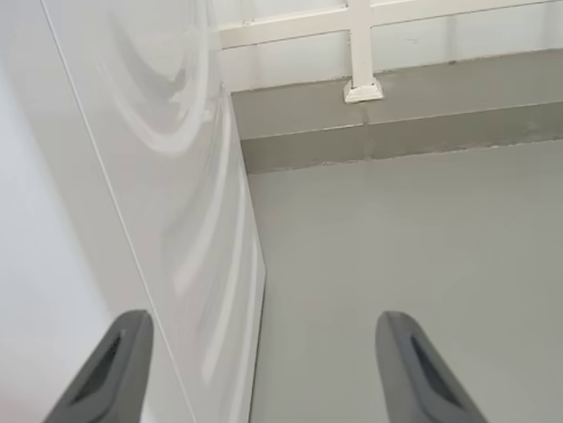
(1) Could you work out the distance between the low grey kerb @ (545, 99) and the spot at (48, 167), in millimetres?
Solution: 947 millimetres.
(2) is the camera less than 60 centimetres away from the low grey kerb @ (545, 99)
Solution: No.
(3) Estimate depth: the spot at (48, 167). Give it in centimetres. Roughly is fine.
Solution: 24 centimetres.
